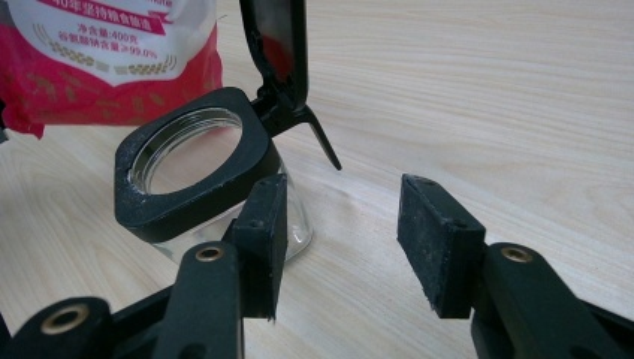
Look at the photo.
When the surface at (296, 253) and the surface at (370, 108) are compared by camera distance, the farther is the surface at (370, 108).
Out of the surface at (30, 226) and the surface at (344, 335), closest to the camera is the surface at (344, 335).
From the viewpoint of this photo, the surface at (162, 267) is twenty-two centimetres away.
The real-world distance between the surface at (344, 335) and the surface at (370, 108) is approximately seventeen centimetres.
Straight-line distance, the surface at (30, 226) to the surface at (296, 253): twenty-five centimetres.
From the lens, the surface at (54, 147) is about thirty-five centimetres away.
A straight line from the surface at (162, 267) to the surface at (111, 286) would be four centimetres long.
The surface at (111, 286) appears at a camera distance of twenty-two centimetres.
